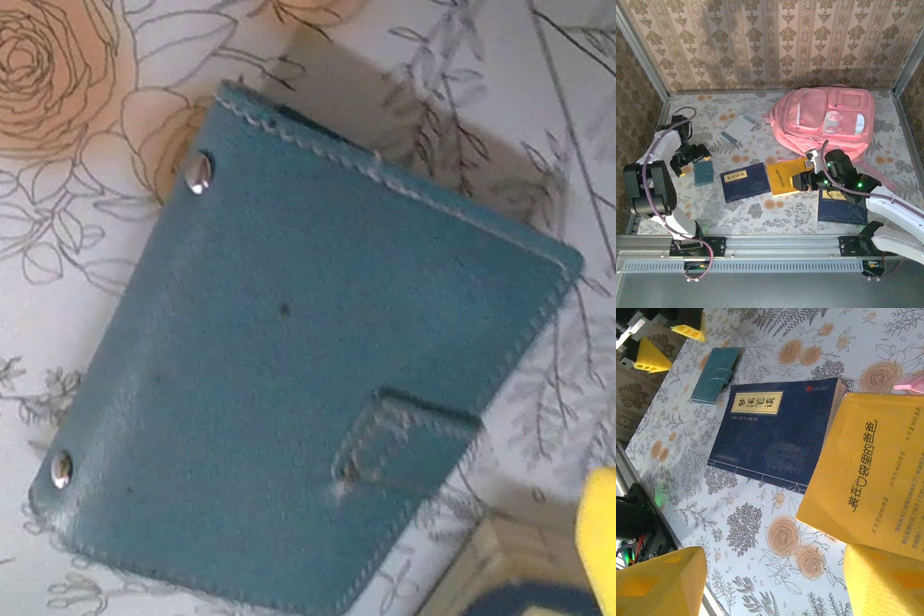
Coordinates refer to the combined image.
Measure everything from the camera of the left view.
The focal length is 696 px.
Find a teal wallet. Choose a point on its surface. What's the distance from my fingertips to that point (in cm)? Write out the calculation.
Where the fingertips would meet: at (234, 504), depth ≈ 9.4 cm
Teal wallet: at (305, 410), depth ≈ 13.9 cm
Ahead = object depth − fingertip depth = 13.9 − 9.4 = 4.5 cm
Right of the fingertips ≈ 1.5 cm
Down from the fingertips ≈ -0.2 cm
Distance = √(ahead² + right² + down²) = √(4.5² + 1.5² + (-0.2)²) = 4.7 cm
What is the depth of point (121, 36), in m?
0.129
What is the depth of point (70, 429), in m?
0.149
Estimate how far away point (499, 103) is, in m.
0.135
